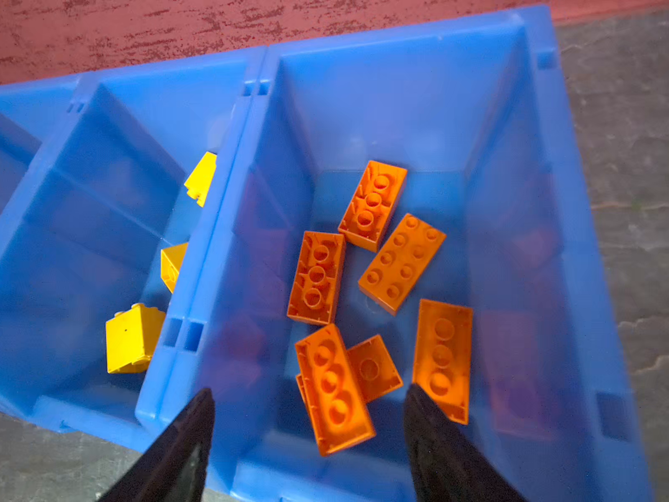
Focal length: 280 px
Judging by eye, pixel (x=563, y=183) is 116 millimetres from the camera.
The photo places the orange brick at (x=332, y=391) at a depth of 176 millimetres.
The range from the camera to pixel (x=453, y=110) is 194 millimetres.
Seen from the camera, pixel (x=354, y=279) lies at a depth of 223 millimetres.
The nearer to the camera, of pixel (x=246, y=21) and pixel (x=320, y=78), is pixel (x=320, y=78).
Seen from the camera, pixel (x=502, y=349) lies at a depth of 150 millimetres.
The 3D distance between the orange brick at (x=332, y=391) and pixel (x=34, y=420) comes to 199 millimetres.
